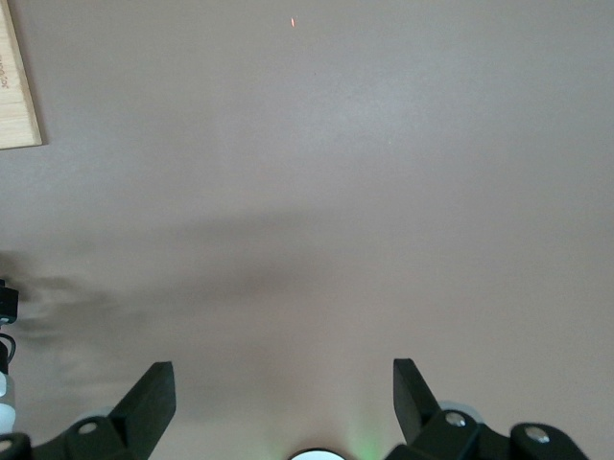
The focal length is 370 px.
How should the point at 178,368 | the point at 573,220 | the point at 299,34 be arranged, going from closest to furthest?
the point at 299,34 → the point at 573,220 → the point at 178,368

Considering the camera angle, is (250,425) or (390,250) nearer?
(390,250)

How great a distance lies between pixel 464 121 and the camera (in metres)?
0.572

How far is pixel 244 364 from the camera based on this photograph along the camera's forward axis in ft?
2.156

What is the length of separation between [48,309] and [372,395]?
1.940ft

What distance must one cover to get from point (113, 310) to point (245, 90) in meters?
0.433

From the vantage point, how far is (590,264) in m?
0.614

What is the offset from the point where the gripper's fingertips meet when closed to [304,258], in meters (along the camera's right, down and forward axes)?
(0.003, -0.015, 0.454)

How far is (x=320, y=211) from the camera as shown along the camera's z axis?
1.975 feet

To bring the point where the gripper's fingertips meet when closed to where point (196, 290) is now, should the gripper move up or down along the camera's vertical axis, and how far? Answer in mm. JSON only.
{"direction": "down", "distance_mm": 41}

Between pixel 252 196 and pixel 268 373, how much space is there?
0.315 m

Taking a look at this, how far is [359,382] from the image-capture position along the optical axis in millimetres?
662

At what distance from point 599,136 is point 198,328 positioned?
723mm

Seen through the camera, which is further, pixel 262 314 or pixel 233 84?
pixel 262 314

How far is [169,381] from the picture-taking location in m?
0.146

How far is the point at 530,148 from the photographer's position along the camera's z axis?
22.77 inches

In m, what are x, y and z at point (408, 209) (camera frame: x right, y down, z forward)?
(0.160, -0.036, 0.600)

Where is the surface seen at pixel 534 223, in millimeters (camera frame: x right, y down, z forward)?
(368, -13, 601)

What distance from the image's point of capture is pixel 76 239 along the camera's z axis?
24.24 inches

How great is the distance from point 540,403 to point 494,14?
661 mm

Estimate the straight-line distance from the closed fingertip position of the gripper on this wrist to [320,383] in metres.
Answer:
0.544

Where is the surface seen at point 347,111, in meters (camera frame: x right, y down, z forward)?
(0.059, -0.185, 0.571)

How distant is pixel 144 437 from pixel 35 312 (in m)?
0.675

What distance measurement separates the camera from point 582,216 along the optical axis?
59.8 cm

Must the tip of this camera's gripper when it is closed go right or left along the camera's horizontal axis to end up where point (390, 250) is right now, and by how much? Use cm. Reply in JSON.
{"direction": "right", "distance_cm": 14.5}

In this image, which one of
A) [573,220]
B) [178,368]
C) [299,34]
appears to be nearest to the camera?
[299,34]

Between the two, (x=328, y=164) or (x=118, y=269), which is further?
(x=118, y=269)
